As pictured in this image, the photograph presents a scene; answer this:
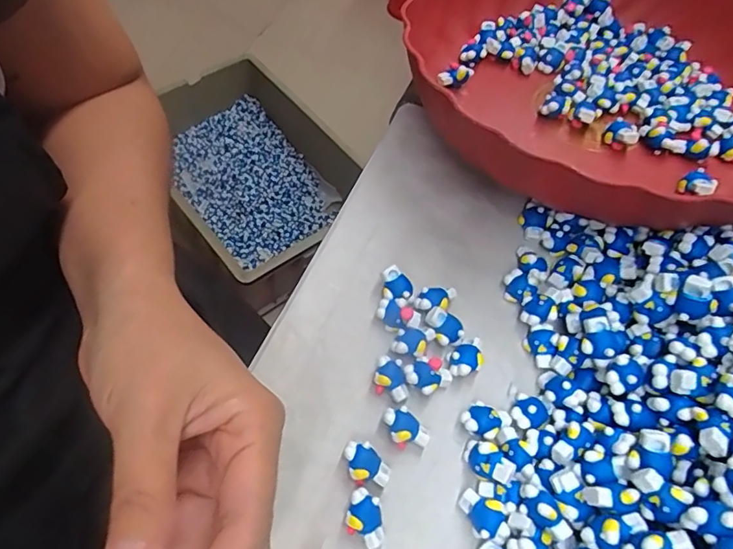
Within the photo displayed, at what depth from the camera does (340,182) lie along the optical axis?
114.2 centimetres

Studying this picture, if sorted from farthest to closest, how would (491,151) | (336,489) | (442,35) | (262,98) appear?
(262,98) > (442,35) > (491,151) > (336,489)

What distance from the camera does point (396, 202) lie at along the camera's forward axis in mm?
300

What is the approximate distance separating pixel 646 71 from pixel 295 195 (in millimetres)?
899

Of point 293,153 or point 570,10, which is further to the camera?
point 293,153

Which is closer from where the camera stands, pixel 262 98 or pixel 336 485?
pixel 336 485

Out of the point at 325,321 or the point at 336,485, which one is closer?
the point at 336,485

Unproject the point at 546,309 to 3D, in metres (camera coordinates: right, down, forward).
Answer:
(0.088, 0.017, 0.257)

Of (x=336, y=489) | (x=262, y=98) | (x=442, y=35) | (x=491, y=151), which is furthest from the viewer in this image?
(x=262, y=98)

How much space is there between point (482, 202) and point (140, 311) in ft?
0.682

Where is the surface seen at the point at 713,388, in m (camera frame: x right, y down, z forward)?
(0.133, 0.044, 0.208)

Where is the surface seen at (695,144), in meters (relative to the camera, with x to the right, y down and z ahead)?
(0.184, -0.074, 0.304)

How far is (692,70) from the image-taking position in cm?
34.4

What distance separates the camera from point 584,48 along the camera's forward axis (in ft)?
1.178

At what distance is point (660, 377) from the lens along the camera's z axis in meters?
0.220

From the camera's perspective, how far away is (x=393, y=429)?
0.728 feet

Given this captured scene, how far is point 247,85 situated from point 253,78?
3.0 centimetres

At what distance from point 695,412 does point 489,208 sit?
14.6 cm

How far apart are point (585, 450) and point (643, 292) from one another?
0.077 meters

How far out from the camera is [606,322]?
0.788 feet

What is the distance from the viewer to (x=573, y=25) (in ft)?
1.216

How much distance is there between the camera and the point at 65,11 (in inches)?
9.16

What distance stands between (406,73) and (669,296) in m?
2.112
